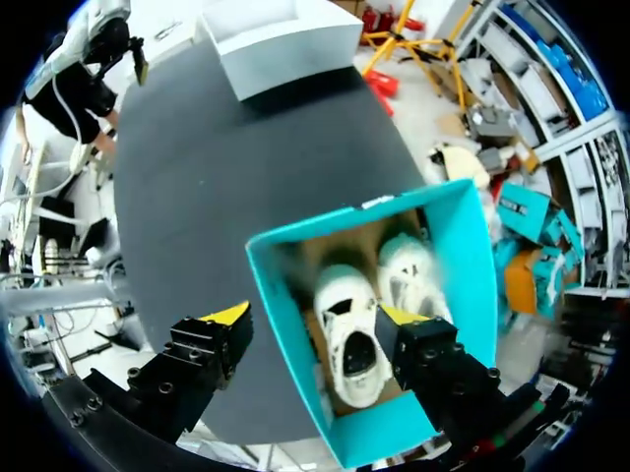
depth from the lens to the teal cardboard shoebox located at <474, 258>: 23.3 cm.
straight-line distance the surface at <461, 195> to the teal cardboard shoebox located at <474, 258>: 9.2 cm.
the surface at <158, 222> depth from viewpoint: 33.3 cm.
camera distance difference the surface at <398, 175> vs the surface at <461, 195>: 11.9 cm.
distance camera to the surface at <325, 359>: 31.5 cm.
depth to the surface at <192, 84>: 36.4 cm.
